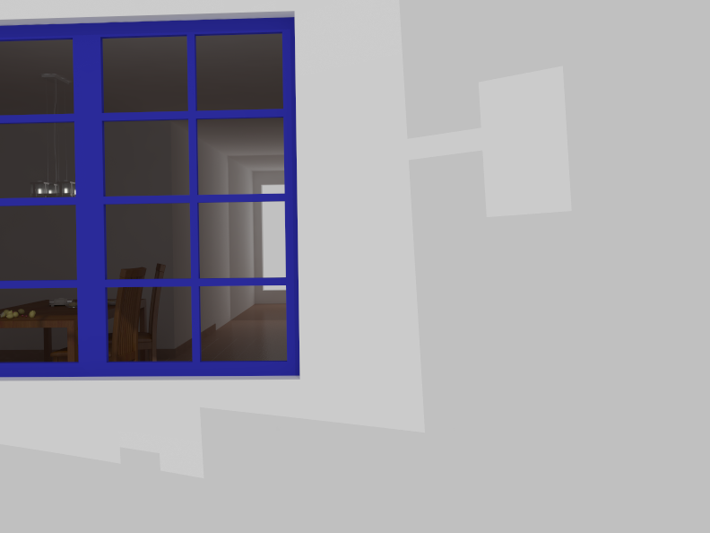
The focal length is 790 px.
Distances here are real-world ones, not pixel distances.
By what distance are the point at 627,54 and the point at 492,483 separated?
1.72m

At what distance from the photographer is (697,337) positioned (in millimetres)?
3098

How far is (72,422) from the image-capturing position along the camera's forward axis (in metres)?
3.11

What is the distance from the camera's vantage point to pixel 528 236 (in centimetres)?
308

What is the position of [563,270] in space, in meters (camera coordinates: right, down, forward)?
(0.80, 0.01, 3.09)

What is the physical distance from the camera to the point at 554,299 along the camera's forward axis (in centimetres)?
309

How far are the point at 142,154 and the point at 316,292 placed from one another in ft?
18.7

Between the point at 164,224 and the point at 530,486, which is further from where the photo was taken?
the point at 164,224

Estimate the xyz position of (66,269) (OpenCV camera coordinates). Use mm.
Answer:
(-3059, 34, 8298)

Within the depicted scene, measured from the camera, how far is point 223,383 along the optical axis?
311cm

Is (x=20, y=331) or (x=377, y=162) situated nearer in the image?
(x=377, y=162)

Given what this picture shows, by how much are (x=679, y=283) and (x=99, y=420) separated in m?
2.31

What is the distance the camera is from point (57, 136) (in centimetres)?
824

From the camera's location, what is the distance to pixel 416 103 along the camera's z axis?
3065mm

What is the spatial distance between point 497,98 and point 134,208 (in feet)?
19.5

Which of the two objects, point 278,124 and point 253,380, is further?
point 278,124

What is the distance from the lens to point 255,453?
123 inches

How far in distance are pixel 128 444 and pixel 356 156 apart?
1444mm

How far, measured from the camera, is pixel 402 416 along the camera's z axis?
10.2ft

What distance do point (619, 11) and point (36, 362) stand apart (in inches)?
106

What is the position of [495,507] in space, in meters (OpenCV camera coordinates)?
(0.54, 0.93, 3.13)
